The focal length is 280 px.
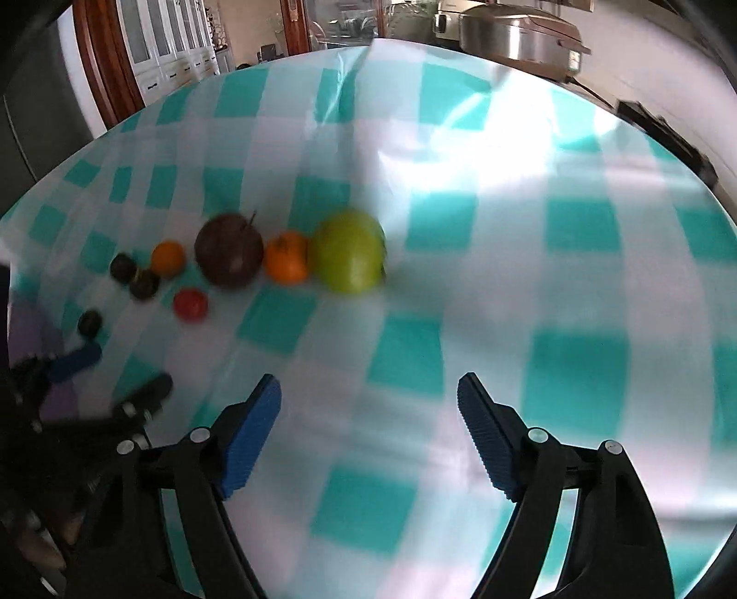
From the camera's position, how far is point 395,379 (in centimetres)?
21.2

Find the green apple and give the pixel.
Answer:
(349, 251)

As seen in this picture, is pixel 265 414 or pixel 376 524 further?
pixel 376 524

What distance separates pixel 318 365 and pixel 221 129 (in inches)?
10.24

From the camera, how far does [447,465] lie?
0.17m

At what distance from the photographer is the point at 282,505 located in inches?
6.38

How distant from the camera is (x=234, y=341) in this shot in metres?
0.23

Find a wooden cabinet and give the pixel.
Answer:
[152,46]

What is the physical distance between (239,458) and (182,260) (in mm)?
288

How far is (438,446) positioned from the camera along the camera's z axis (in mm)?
182

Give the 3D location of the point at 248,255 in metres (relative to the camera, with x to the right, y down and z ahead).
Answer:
(-0.110, -0.046, 0.230)

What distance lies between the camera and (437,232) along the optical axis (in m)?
0.23

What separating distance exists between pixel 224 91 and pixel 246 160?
0.283ft

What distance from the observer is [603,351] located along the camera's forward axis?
0.399ft

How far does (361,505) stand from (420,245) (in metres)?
0.21

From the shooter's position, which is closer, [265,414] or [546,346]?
[265,414]

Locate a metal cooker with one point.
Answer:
(515, 32)

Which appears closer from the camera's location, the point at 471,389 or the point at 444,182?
the point at 471,389

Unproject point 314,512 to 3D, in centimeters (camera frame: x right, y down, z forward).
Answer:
(-4.2, 14.6, 16.0)

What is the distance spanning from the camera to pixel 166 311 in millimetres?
253
